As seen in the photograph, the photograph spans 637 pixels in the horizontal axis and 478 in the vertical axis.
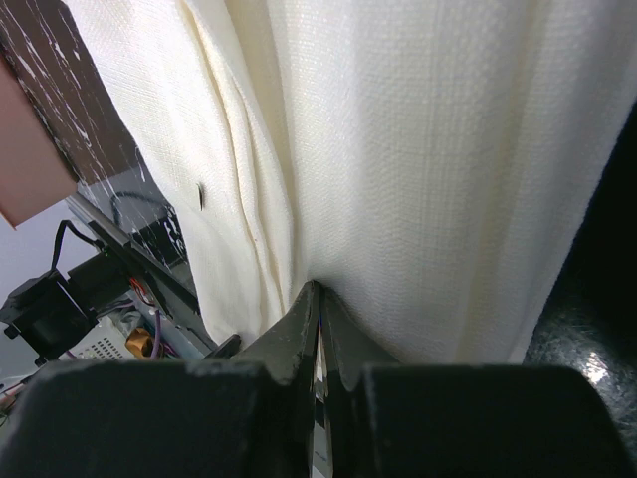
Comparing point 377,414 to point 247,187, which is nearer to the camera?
point 377,414

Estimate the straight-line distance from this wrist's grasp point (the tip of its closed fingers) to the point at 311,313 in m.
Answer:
0.038

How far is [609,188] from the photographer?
62 mm

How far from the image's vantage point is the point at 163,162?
0.505 ft

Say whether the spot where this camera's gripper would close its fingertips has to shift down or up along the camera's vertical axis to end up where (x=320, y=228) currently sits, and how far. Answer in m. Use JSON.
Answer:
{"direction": "up", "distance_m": 0.024}

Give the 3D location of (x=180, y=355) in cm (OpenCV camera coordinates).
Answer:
(-27.5, 21.6, 75.1)

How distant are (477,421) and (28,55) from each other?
384mm

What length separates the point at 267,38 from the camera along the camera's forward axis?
0.092 m

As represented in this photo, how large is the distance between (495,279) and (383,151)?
3.7 centimetres

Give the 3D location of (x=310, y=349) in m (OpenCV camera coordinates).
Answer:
(-0.003, 0.024, 0.088)

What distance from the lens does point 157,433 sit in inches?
1.19

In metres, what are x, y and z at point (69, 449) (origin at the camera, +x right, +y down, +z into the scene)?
(-0.019, 0.016, 0.030)

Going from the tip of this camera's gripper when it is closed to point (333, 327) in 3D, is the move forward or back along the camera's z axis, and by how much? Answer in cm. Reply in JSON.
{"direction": "back", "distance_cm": 4.9}

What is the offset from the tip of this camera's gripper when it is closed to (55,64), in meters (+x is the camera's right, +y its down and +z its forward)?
(-0.174, -0.137, 0.105)

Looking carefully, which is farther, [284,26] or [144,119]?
[144,119]

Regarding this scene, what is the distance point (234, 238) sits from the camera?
0.156 m

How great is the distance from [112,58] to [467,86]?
12.4cm

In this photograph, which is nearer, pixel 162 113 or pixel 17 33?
pixel 162 113

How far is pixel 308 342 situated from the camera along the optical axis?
0.297 ft

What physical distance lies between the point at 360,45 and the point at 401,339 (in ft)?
0.252

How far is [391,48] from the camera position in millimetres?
65

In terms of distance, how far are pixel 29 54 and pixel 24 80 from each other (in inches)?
3.70

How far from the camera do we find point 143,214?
314mm

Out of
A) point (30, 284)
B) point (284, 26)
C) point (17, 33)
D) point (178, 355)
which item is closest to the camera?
point (284, 26)

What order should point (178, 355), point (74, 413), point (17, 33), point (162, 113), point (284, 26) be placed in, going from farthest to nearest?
point (178, 355) → point (17, 33) → point (162, 113) → point (284, 26) → point (74, 413)

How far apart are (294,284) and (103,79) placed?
10.3 centimetres

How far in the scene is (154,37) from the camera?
0.115m
